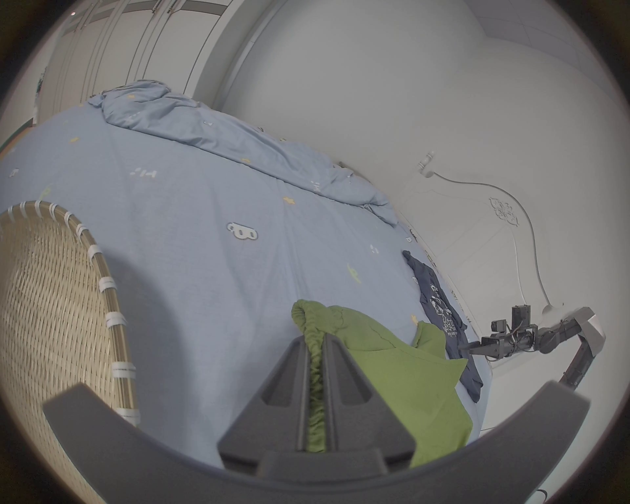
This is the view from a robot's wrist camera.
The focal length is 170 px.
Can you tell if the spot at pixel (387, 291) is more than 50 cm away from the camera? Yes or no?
no
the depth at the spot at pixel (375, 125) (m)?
1.299 m
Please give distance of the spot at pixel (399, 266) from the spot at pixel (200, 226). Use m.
0.585 m
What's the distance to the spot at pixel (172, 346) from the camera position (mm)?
115 mm
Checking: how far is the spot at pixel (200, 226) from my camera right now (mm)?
219 mm
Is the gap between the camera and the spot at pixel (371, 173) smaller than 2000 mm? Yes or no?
yes
